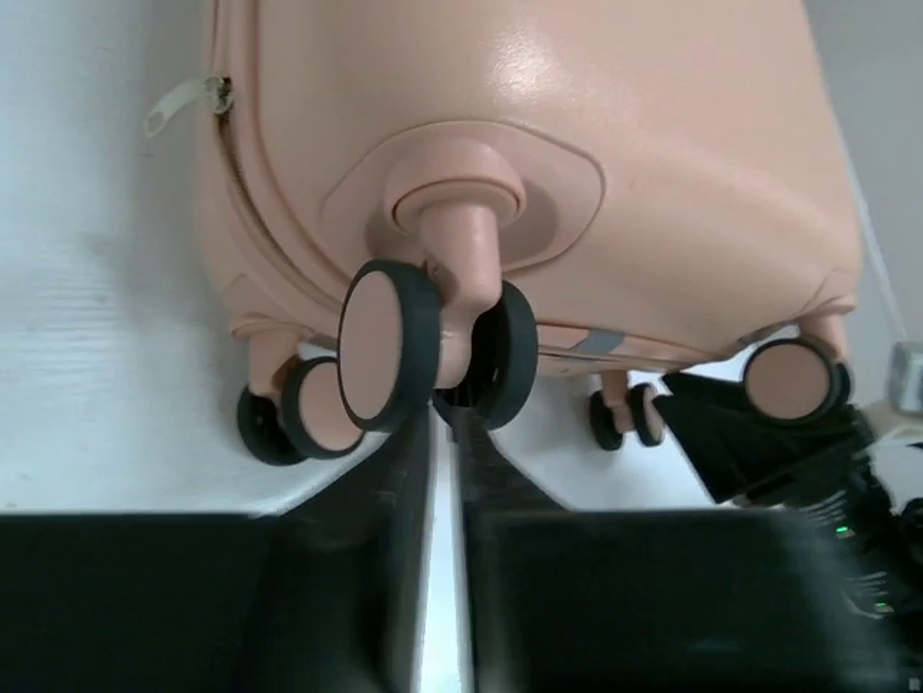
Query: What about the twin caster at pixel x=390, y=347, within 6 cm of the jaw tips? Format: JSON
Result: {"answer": true}
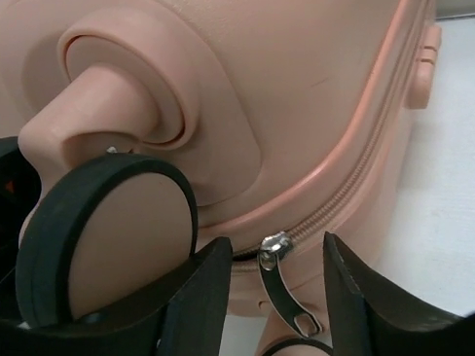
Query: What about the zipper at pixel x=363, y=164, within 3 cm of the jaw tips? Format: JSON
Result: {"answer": false}
